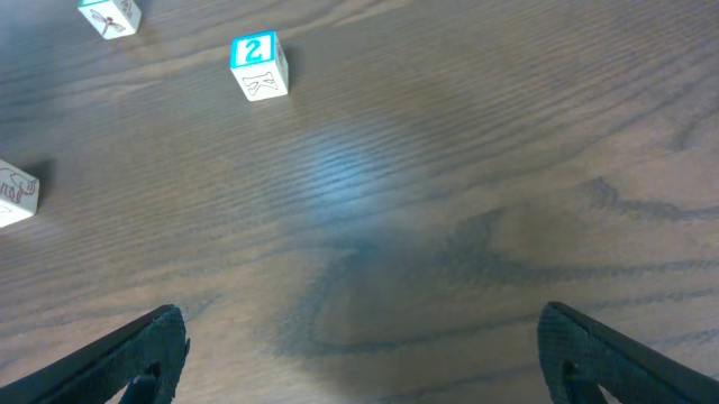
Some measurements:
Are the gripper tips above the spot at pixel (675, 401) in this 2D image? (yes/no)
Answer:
yes
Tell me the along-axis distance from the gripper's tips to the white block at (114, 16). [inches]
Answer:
10.1
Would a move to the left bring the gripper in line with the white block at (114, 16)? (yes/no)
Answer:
yes
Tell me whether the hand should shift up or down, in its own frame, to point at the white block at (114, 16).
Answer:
up
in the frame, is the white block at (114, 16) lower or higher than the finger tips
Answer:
higher
